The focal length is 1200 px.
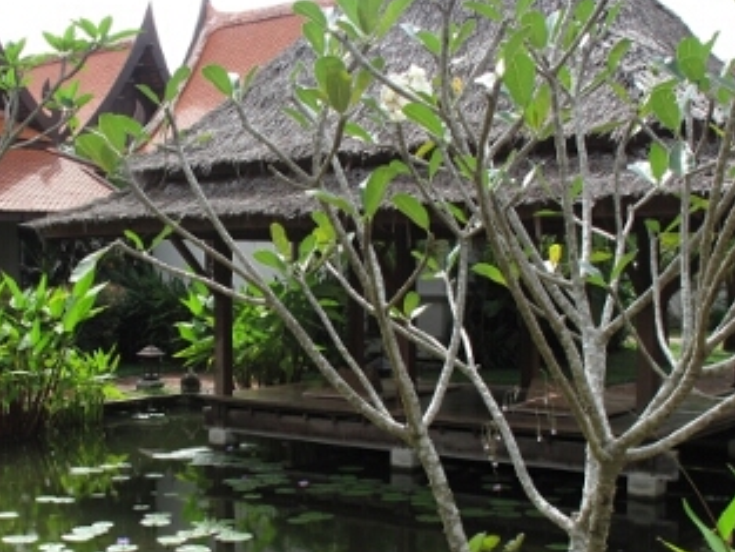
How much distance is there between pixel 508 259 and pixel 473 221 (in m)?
0.76

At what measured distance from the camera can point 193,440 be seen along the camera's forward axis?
1016cm

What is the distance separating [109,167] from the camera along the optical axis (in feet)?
8.52

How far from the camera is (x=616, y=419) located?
8362mm

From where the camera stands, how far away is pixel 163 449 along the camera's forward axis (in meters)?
9.63

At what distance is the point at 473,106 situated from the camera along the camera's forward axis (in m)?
7.29

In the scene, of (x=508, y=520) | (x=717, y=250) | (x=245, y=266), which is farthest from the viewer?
(x=508, y=520)

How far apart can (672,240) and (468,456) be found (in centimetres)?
521

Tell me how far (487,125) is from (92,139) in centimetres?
87

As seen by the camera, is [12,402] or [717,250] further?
[12,402]

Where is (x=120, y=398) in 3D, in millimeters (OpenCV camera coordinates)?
(-2365, 1172, 11355)

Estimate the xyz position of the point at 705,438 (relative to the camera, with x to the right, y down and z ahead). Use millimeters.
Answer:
(2540, 1228, 9332)

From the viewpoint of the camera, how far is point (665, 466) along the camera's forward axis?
7.55 metres

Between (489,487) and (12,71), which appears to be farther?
(489,487)

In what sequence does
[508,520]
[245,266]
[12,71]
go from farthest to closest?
[508,520] > [12,71] > [245,266]

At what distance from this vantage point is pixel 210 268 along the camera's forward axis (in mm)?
13493

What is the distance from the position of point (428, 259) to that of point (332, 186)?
576 centimetres

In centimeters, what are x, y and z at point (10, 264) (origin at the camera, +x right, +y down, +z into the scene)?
(-459, -16, 1515)

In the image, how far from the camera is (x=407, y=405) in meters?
2.41

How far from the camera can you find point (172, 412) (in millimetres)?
11814

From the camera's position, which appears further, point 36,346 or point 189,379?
point 189,379

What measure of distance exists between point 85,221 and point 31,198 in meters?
4.80

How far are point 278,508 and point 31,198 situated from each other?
24.3ft
